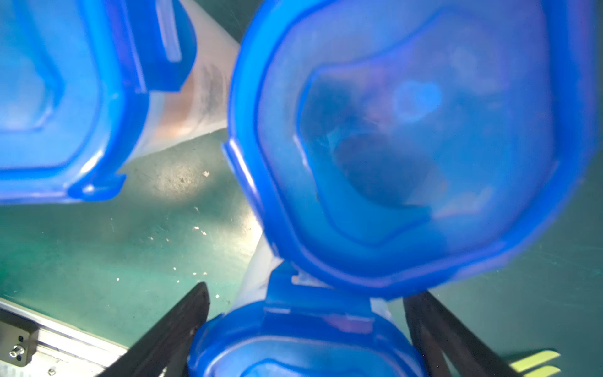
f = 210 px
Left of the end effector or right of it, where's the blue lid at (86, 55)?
That's left.
